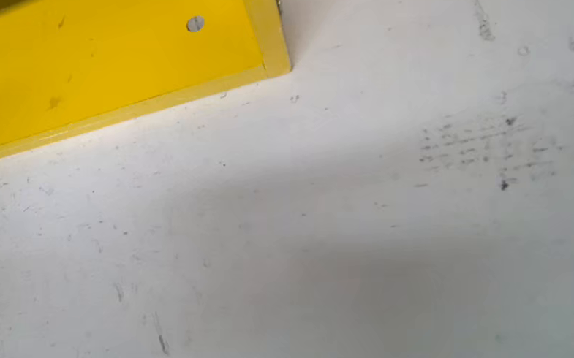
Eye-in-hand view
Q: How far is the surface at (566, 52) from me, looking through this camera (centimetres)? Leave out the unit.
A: 23.5
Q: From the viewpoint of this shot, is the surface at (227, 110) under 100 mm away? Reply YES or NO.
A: NO
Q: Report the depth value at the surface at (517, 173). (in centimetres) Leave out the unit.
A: 22.2
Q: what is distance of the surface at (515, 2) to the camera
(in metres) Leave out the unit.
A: 0.246
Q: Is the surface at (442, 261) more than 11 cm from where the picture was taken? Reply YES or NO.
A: YES
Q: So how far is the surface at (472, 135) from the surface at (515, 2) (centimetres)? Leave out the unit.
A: 6.2
